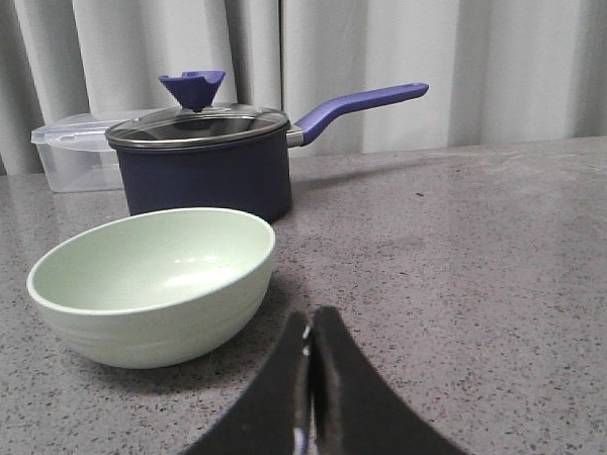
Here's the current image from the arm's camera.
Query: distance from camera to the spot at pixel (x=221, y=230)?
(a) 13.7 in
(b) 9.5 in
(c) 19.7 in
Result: a
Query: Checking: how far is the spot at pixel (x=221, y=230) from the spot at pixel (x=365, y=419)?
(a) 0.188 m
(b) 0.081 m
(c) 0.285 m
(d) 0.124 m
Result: c
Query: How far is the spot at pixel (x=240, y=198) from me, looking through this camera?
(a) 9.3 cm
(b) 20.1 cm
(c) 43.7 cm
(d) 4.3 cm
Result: c
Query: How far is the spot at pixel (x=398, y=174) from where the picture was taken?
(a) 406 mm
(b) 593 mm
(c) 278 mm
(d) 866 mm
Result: b
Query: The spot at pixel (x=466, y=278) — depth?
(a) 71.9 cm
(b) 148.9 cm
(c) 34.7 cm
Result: c
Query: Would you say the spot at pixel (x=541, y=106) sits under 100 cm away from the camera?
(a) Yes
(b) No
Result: a
